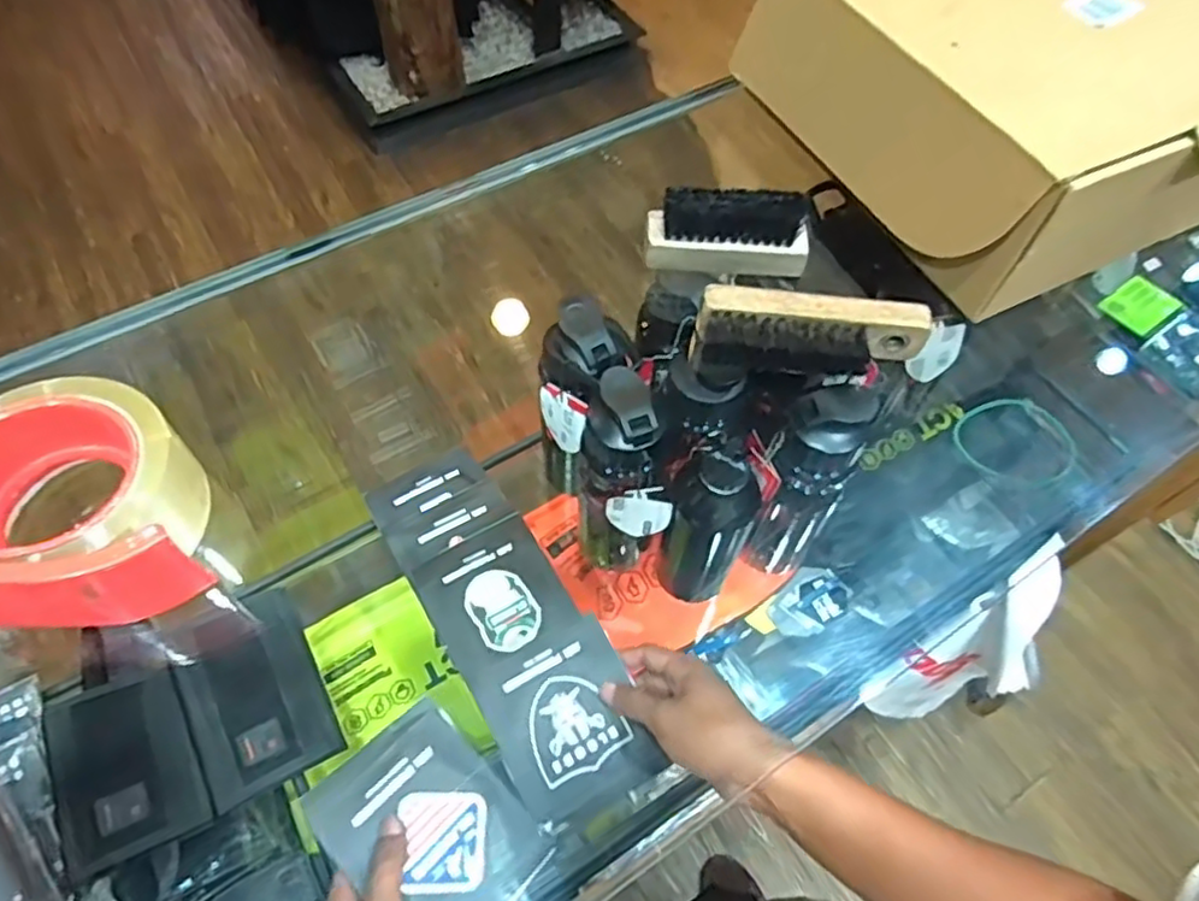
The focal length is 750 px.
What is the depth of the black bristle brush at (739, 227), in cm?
45.7
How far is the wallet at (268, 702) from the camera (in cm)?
59.2
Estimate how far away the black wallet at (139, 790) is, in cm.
54.9
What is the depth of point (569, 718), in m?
0.56
